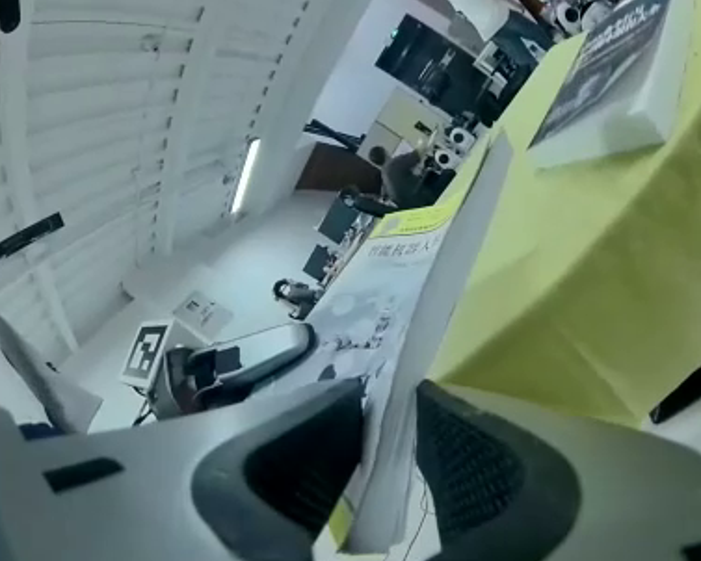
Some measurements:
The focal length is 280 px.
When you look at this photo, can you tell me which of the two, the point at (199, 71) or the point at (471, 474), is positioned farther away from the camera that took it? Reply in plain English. The point at (199, 71) is the more distant one.
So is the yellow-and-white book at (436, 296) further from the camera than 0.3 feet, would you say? yep
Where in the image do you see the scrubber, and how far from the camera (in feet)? I can't spot any scrubber.
